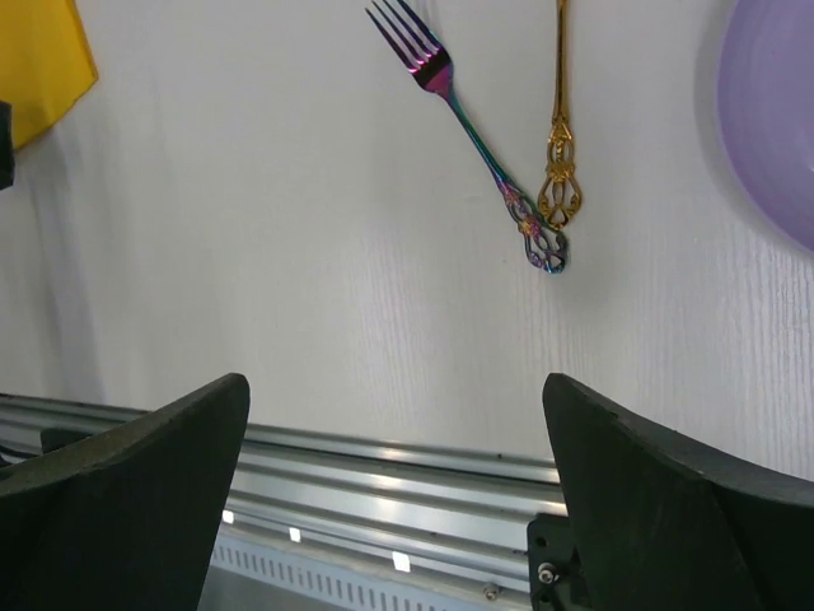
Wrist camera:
(1) In the camera's view, which way would the iridescent utensil handle at [547, 242] need to slide to line up with the fork at [420, 51]: left or right?
Solution: Left.
(2) Which way should the iridescent utensil handle at [547, 242] slide to reach the farther side edge of the photo, right or left?
Solution: Left.
(3) Trimming the image from the top edge downward, which of the fork at [420, 51] or the iridescent utensil handle at [547, 242] stays visible longer?
Solution: The iridescent utensil handle.
